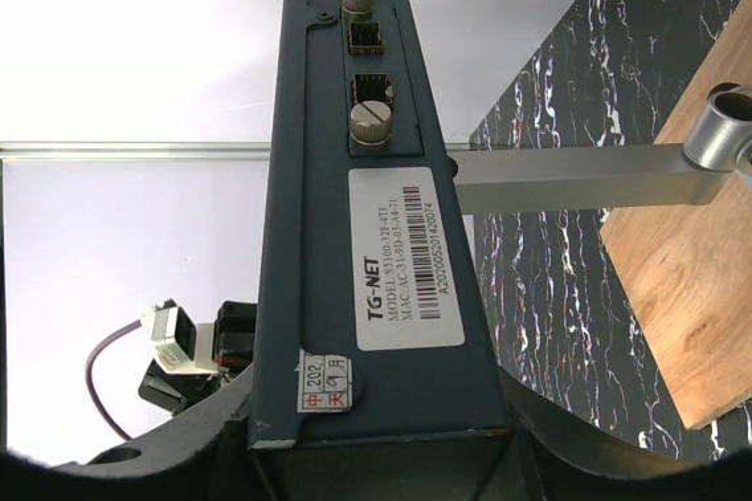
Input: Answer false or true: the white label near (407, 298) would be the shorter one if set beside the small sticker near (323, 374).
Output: false
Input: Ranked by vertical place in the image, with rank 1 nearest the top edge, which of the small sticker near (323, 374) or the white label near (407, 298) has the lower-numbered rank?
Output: the white label
